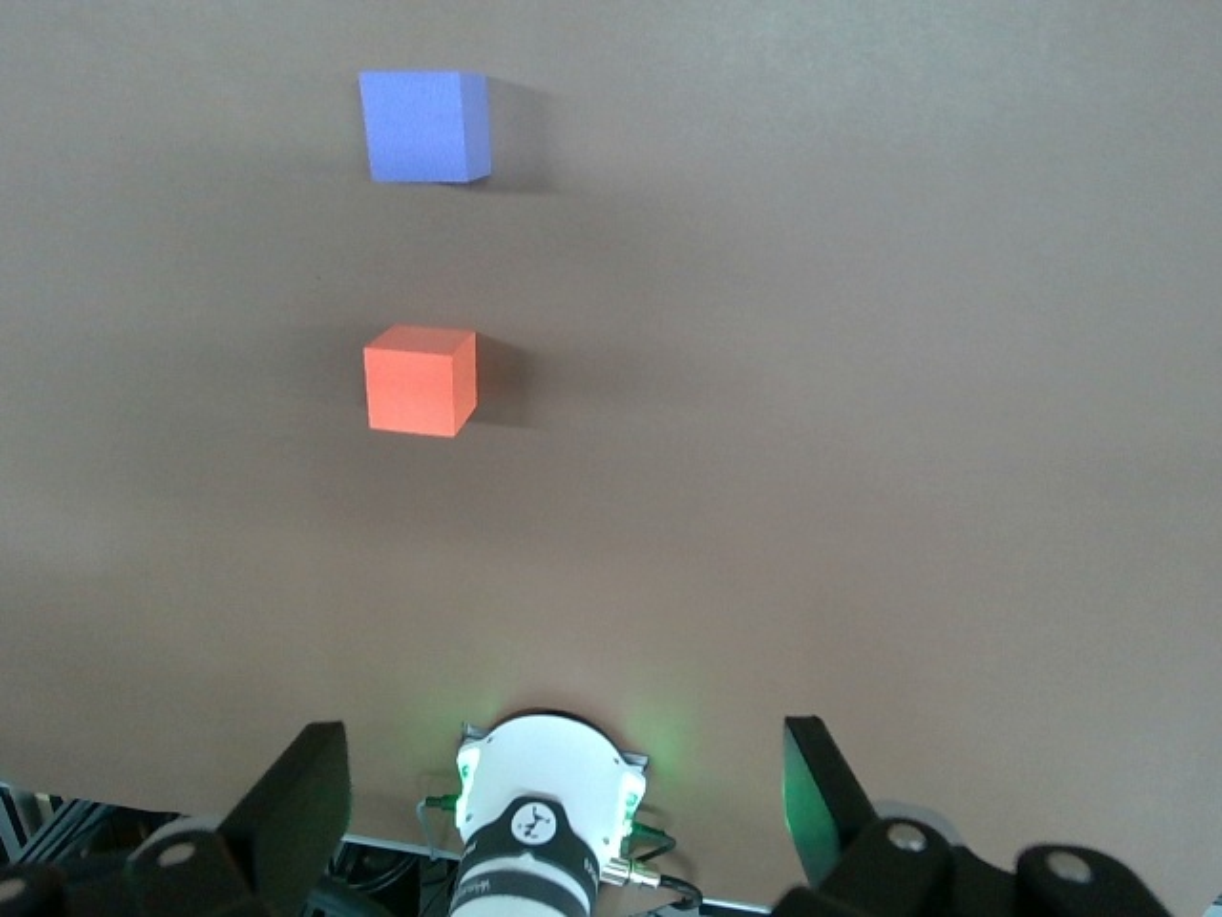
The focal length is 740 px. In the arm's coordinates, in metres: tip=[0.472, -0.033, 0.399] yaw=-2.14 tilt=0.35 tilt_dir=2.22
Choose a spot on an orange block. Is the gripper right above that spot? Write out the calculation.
Orange block: at (417, 367)
Spot straight below the gripper: (664, 302)
Gap right in the picture ≈ -0.165 m
Gap up in the picture ≈ -0.033 m
Picture right, in the arm's axes = (cos(yaw), sin(yaw)) = (cos(-2.14), sin(-2.14)) = (-0.539, -0.842)
Picture up, in the arm's axes = (-sin(yaw), cos(yaw)) = (0.842, -0.539)
Move = gap right × picture right + gap up × picture up = -0.165 × (-0.539, -0.842) + (-0.033) × (0.842, -0.539) = (0.061, 0.157) m
New position = tip + move = (0.472, -0.033) + (0.061, 0.157) = (0.533, 0.124) m
Distance to move = √(0.061² + 0.157²) = 0.168 m
Lined up (within 0.02 m)? 0.168 ≥ 0.02, so no
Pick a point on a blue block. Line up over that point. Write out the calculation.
Blue block: at (426, 119)
Spot straight below the gripper: (664, 302)
Gap right in the picture ≈ -0.138 m
Gap up in the picture ≈ 0.122 m
Picture right, in the arm's axes = (cos(yaw), sin(yaw)) = (cos(-2.14), sin(-2.14)) = (-0.539, -0.842)
Picture up, in the arm's axes = (-sin(yaw), cos(yaw)) = (0.842, -0.539)
Move = gap right × picture right + gap up × picture up = -0.138 × (-0.539, -0.842) + 0.122 × (0.842, -0.539) = (0.177, 0.050) m
New position = tip + move = (0.472, -0.033) + (0.177, 0.050) = (0.649, 0.017) m
Distance to move = √(0.177² + 0.050²) = 0.184 m
Lined up before moving (within 0.02 m)? 0.184 ≥ 0.02, so no
